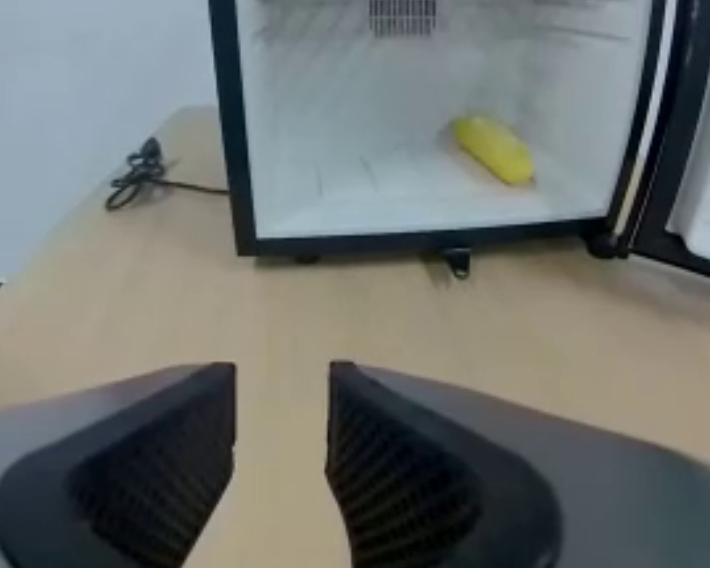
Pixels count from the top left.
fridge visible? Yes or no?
yes

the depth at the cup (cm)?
not in frame

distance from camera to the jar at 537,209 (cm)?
can't see any jar

